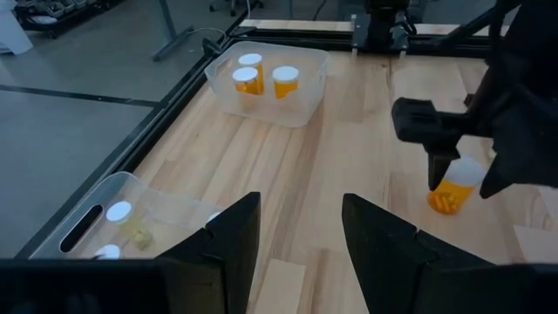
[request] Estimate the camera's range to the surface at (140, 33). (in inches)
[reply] 124.0 inches
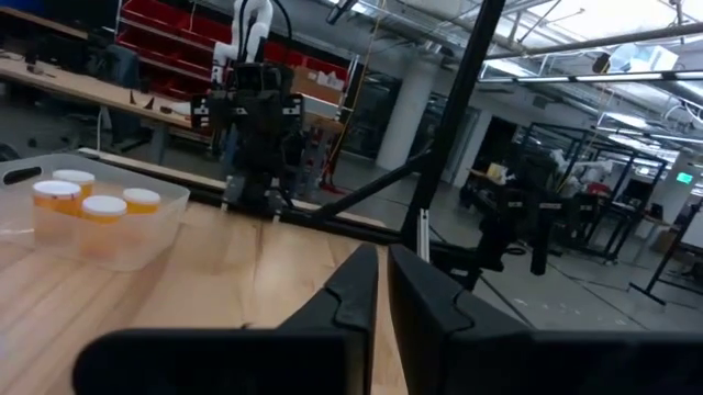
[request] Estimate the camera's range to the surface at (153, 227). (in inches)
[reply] 17.4 inches
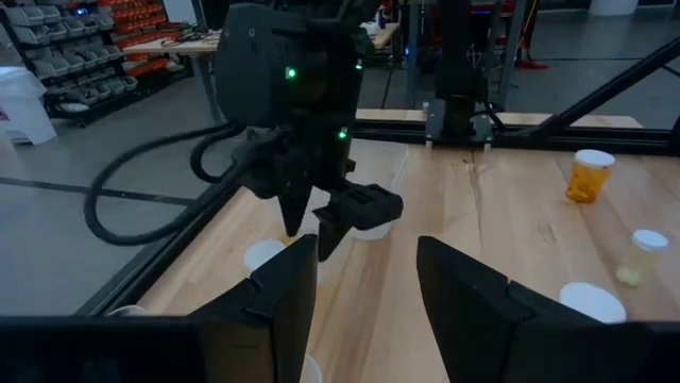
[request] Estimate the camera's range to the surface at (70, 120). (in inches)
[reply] 138.8 inches
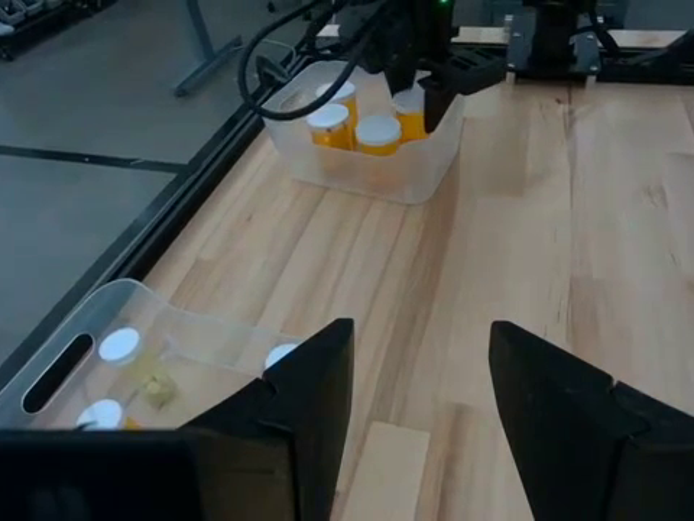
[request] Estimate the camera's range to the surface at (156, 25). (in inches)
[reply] 141.7 inches
